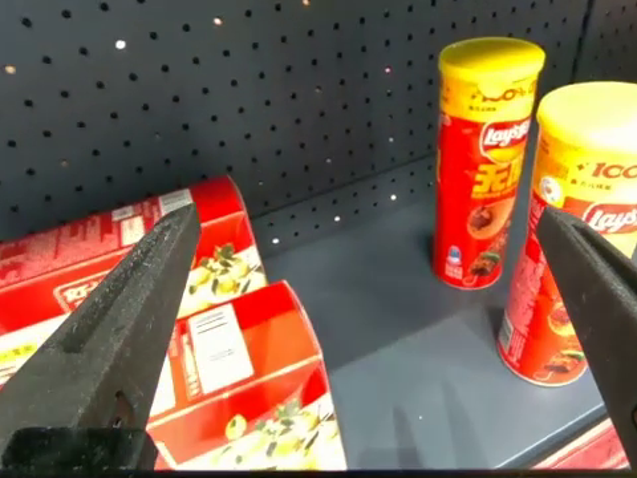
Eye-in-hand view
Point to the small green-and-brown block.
This photo doesn't show any small green-and-brown block.
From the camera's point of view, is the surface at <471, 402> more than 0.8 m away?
no
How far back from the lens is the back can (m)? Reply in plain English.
About 0.319 m from the camera.
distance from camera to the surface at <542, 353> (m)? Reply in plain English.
I'd say 0.298 m.
